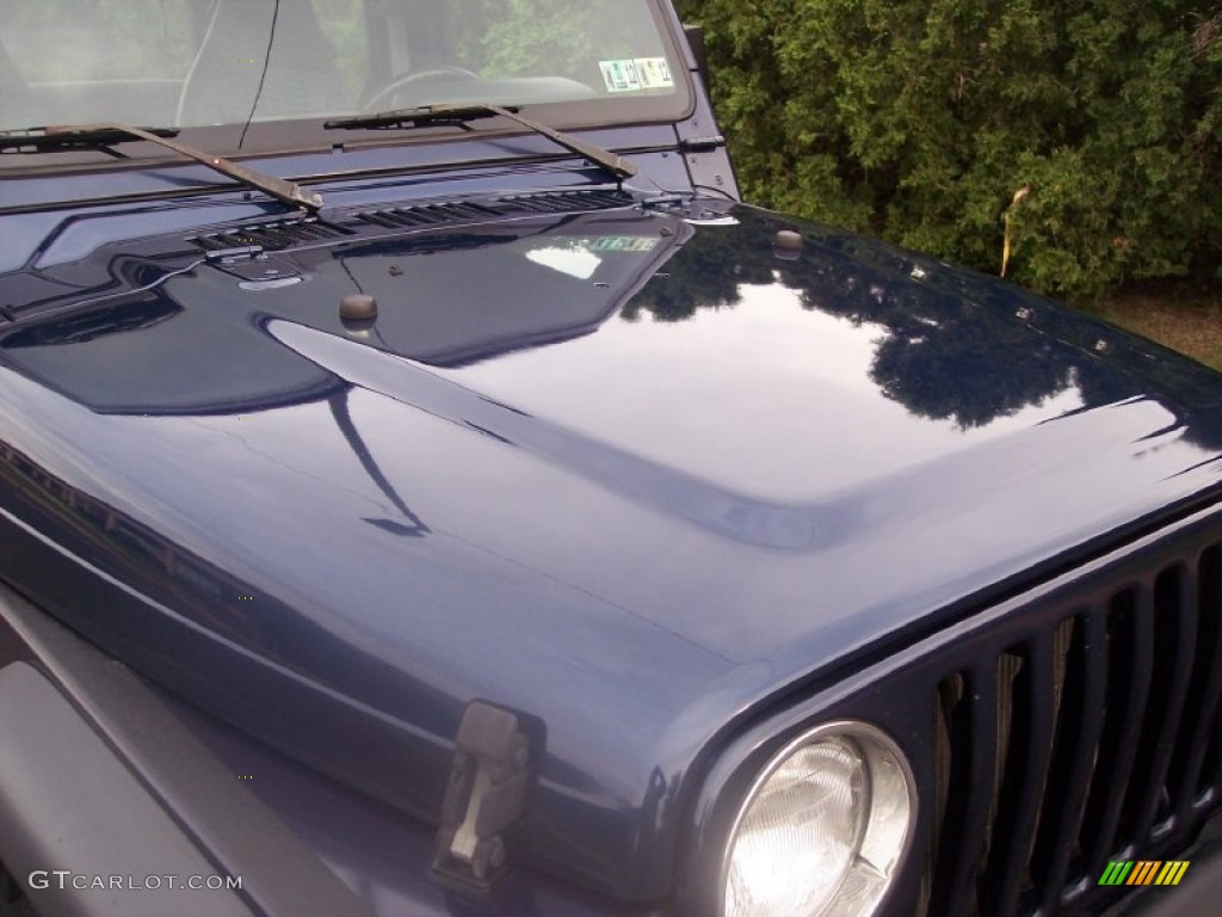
- Do you think the hood louver at pixel [407, 220] or the point at [652, 530] is closer to the camera?
- The point at [652, 530].
- Along the viewing direction, how far away is the steering wheel? Roughly is fine. Don't use digits.
- Three hundred eighty-two centimetres.
- The point at [829, 627] — depth? Roughly is fine. Don't use digits.
- Two hundred forty-eight centimetres.
- Looking at this photo, what's the depth of the point at [767, 640]? Roughly is fine. Don't use digits.
- Two hundred forty-six centimetres.
